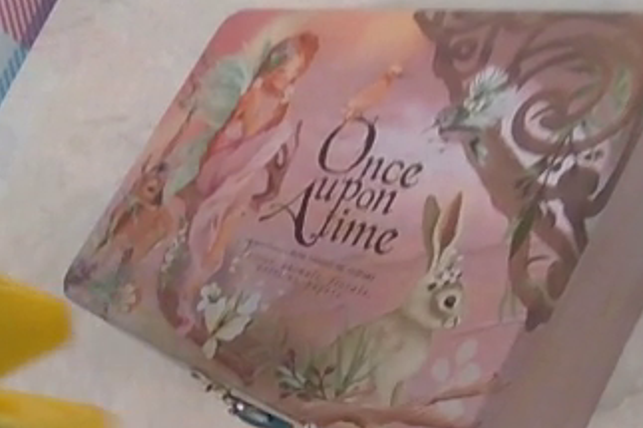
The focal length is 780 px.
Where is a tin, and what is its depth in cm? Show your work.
Pixel: (387, 239)
Endpoints: (293, 420), (487, 10)
Apparent size = √((487 − 293)² + (420 − 10)²) = 454 px
Real size ≈ 17.8 cm
Depth = focal length × real size ÷ apparent size = 780 × 17.8 ÷ 454 = 30.6 cm
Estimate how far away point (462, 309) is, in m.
0.258
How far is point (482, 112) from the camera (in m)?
0.289
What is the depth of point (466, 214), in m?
0.274
